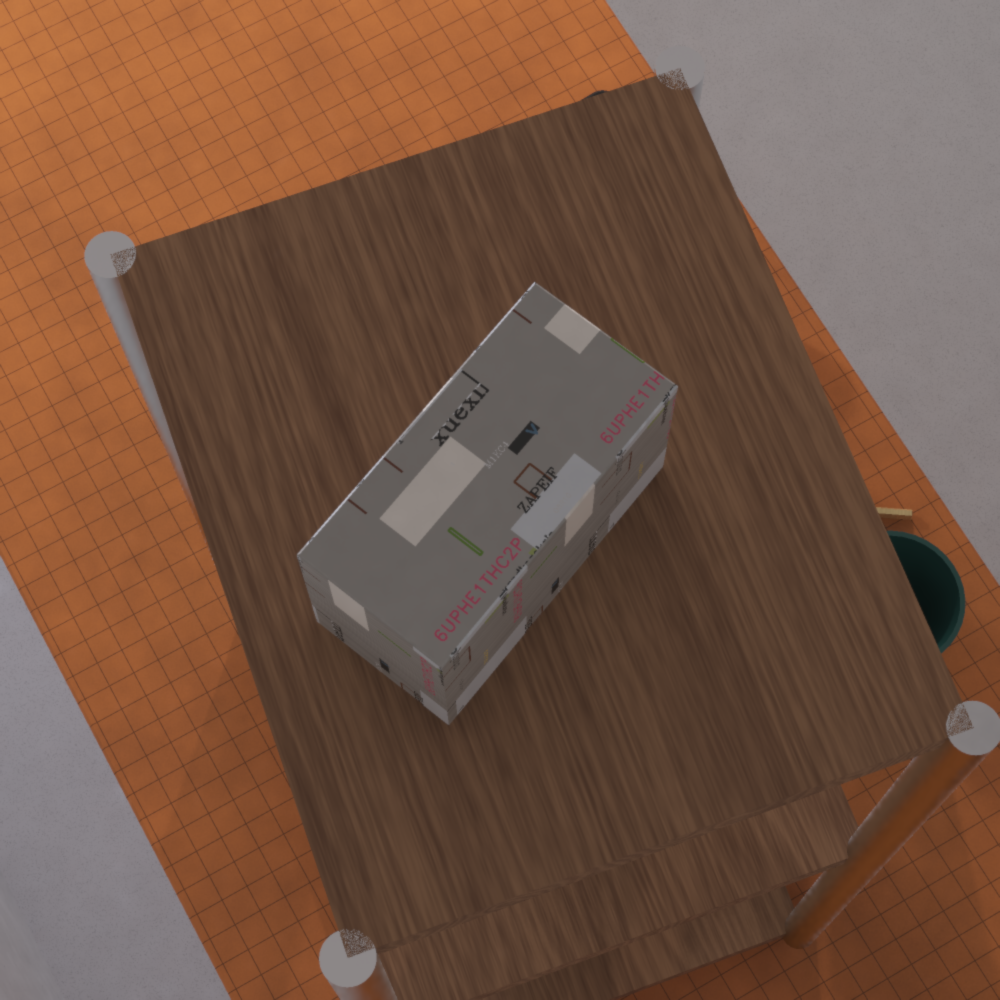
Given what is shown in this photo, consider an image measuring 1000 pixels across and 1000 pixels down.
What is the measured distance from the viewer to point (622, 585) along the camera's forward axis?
79.9 cm

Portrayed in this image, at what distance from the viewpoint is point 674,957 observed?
4.072 feet

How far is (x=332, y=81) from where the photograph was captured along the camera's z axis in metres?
1.45

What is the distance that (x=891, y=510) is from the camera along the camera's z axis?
133.9 centimetres

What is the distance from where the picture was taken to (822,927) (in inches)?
46.46

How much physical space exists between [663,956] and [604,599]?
1.637ft

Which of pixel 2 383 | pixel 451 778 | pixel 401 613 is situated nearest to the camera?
pixel 401 613

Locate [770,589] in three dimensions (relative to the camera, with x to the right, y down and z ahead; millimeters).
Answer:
(98, 32, 798)

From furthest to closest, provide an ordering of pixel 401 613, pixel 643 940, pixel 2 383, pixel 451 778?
pixel 2 383 > pixel 643 940 > pixel 451 778 > pixel 401 613

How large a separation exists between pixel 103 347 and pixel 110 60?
0.672 ft

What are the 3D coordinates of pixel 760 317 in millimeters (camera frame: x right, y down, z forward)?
(98, -69, 833)

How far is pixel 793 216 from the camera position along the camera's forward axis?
216.1 centimetres

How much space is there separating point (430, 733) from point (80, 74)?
2.620 ft

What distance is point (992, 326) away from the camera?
212.1cm

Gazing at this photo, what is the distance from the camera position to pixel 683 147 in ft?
2.81

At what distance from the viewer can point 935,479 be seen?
2071 mm

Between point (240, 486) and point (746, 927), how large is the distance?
552mm

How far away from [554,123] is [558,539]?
20.5 cm

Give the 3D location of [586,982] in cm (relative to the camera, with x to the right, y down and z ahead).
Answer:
(4.9, 27.1, 123.7)

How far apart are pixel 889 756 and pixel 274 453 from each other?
24.9 centimetres

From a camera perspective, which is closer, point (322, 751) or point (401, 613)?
point (401, 613)

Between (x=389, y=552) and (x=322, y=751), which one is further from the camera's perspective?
(x=322, y=751)

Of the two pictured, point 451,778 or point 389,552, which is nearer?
point 389,552
